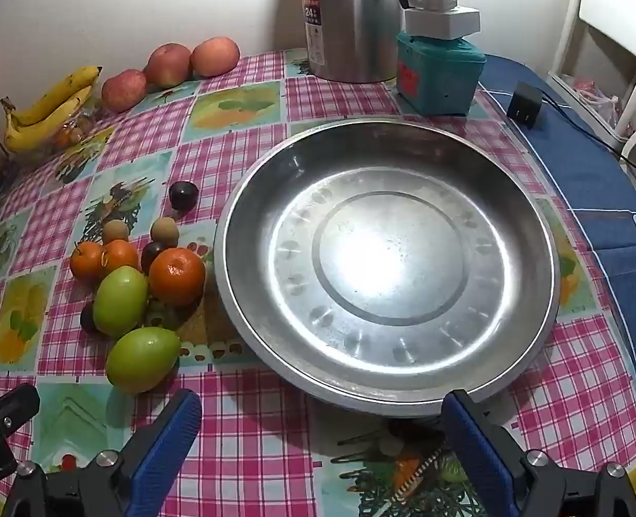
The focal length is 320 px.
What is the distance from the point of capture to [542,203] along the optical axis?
0.243 meters

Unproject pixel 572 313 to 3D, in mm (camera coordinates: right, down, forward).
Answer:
(197, 34, 184)

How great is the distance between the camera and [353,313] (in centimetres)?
19.9

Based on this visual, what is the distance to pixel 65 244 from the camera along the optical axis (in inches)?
10.37

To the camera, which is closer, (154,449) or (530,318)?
(154,449)

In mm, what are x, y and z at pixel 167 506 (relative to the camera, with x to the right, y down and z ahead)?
(-91, 141, 128)

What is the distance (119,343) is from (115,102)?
16.74 inches

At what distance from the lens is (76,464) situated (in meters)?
0.143

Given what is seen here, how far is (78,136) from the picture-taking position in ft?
1.249

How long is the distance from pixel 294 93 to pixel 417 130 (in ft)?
0.579

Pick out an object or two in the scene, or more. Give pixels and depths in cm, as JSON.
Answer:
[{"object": "teal box", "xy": [440, 74], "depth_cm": 26.8}, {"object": "empty steel bowl", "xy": [269, 219], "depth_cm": 23.6}, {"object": "black charger", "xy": [525, 105], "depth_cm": 29.4}]

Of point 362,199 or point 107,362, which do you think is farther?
point 362,199

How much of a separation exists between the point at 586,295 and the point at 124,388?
1.140ft

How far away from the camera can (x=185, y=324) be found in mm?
204

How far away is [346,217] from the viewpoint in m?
0.242

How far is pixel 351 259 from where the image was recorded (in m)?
0.221

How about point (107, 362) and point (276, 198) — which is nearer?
point (107, 362)

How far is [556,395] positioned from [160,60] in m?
0.613
